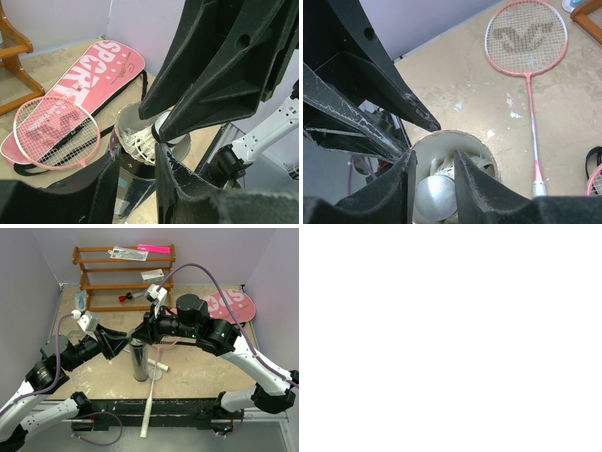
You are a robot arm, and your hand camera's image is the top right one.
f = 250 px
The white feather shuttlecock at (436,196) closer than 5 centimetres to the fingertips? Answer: Yes.
